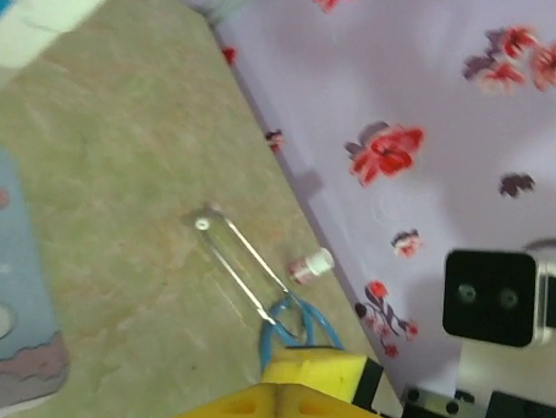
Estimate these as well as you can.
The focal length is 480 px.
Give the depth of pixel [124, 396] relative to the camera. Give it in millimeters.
About 309 millimeters from the camera.
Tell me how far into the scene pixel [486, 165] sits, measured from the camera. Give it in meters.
Its depth is about 0.661 meters.
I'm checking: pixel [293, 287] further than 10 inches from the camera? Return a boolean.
True
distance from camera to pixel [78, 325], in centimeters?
Depth: 30.9 centimeters.
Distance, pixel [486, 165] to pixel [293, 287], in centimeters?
Roughly 32.1 centimeters.
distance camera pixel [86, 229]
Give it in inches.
14.1 inches or so.
